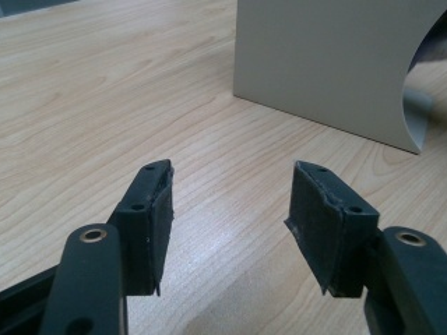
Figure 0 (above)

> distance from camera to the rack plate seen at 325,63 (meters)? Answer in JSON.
{"answer_m": 0.196}
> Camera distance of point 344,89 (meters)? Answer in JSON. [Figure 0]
{"answer_m": 0.201}
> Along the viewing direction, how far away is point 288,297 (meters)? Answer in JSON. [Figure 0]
{"answer_m": 0.132}
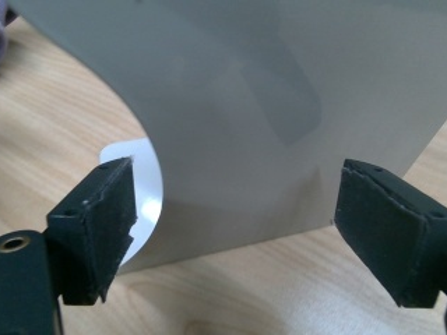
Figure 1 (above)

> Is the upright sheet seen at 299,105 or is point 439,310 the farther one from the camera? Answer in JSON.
{"answer": "point 439,310"}
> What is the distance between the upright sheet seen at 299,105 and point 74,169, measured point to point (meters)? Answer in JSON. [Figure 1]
{"answer_m": 0.134}
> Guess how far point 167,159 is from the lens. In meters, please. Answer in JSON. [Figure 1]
{"answer_m": 0.087}
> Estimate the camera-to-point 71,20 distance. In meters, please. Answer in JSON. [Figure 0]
{"answer_m": 0.369}
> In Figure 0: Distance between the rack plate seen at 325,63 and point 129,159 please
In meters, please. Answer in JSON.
{"answer_m": 0.139}
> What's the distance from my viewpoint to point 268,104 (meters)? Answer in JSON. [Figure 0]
{"answer_m": 0.235}
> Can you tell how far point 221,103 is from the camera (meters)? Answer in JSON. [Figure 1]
{"answer_m": 0.082}
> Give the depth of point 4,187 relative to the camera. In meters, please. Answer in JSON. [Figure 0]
{"answer_m": 0.168}
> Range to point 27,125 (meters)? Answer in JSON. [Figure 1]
{"answer_m": 0.192}
